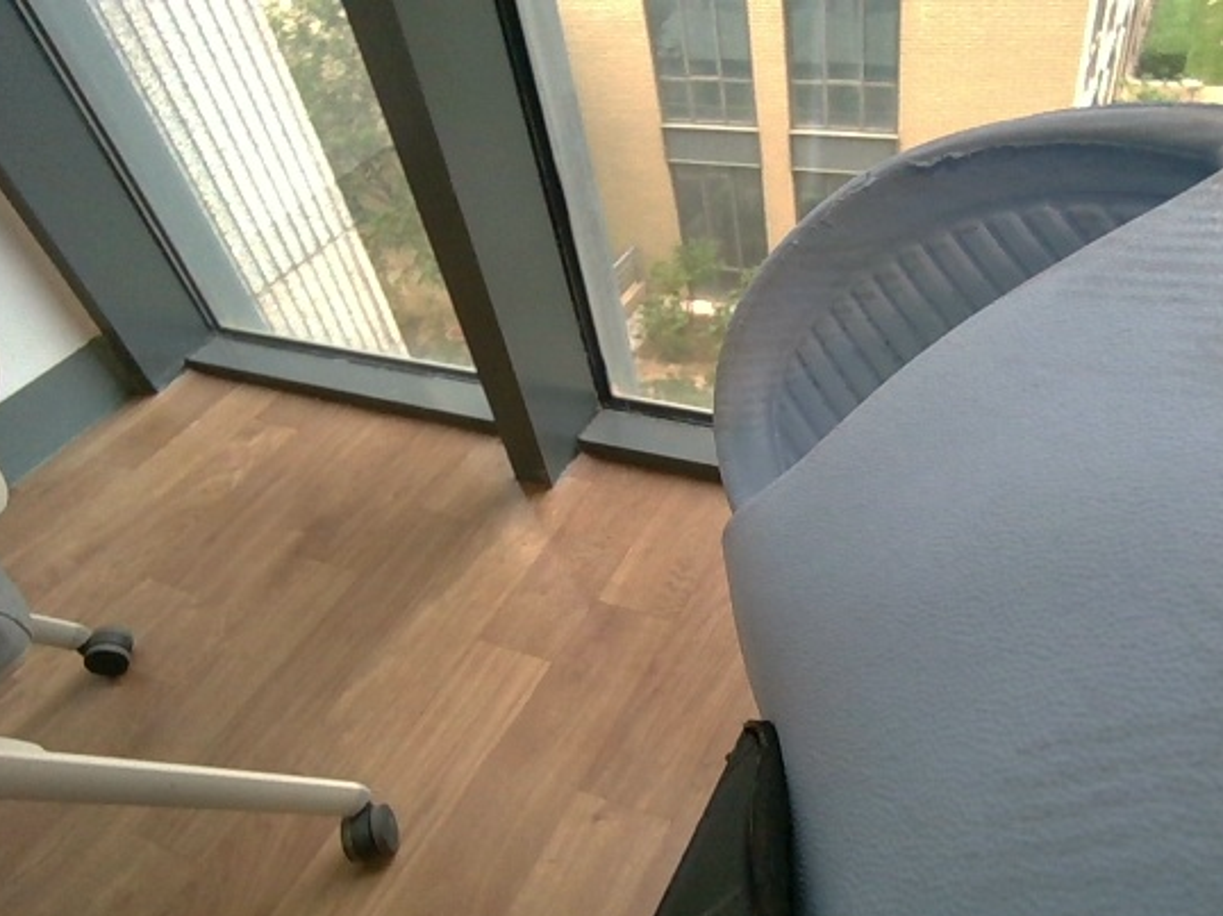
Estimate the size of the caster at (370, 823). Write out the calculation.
Real size: about 5.6 cm
Endpoints: (370, 803), (370, 862)
Size in the image = 862 - 803 = 59 px
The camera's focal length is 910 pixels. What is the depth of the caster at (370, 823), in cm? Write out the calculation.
Depth = focal length * real size / size in the image = 910 * 5.6 / 59 = 86.4 cm
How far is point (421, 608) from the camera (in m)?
1.11
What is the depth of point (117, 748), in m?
1.02
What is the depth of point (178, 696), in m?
1.06
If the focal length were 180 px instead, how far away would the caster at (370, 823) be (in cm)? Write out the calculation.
Depth = focal length * real size / size in the image = 180 * 5.6 / 59 = 17.1 cm
